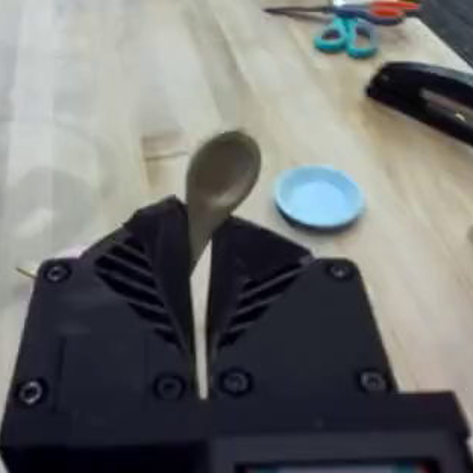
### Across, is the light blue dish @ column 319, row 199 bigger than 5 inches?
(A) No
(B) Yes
(A)

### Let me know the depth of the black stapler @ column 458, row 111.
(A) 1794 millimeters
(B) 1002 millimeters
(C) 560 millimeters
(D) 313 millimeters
(C)

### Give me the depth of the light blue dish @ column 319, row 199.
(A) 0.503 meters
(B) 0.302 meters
(A)

